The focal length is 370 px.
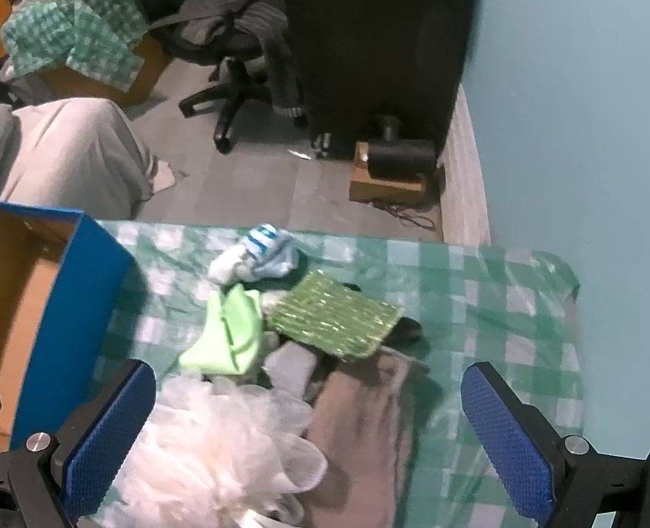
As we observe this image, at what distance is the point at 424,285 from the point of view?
387 mm

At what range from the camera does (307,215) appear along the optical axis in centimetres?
124.9

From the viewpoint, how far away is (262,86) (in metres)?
1.389

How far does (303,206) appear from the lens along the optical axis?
1.266 metres

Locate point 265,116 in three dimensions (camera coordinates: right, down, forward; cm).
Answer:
(-24.9, -62.7, 146.9)

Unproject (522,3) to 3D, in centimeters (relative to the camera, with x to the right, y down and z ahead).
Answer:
(33.4, -42.8, 43.1)

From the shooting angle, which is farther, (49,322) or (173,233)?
(173,233)

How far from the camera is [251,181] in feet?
4.359

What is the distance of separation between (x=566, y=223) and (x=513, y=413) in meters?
0.419

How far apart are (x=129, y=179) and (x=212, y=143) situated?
0.385 metres

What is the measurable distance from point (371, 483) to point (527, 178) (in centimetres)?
49.7

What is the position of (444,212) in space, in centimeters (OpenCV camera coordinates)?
(38.7, -16.6, 114.5)

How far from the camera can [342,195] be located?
1274 mm

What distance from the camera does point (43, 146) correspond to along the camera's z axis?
0.905m

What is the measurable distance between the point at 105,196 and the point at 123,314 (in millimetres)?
938

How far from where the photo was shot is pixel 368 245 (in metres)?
0.411

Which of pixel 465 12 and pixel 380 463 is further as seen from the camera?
pixel 465 12

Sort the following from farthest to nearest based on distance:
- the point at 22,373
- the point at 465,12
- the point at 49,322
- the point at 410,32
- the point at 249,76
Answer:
the point at 249,76 > the point at 410,32 > the point at 465,12 > the point at 22,373 > the point at 49,322

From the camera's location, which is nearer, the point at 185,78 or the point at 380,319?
the point at 380,319

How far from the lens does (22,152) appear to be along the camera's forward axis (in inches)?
35.93

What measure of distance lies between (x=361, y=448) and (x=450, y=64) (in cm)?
95.4

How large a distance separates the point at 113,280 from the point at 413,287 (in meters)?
0.340

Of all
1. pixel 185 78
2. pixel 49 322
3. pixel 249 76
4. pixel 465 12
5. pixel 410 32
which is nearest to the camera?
pixel 49 322
